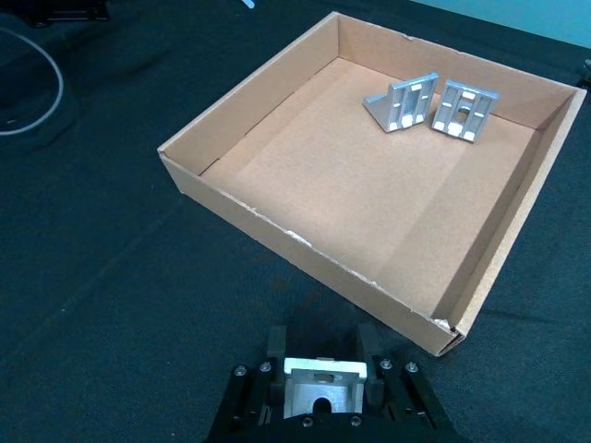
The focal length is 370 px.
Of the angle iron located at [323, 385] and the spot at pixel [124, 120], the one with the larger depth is the spot at pixel [124, 120].
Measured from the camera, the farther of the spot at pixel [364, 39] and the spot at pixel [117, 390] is the spot at pixel [364, 39].
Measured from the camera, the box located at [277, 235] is 20.4 cm away.
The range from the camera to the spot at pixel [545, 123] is 26.7 cm.
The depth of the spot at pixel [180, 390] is 18.9 cm.
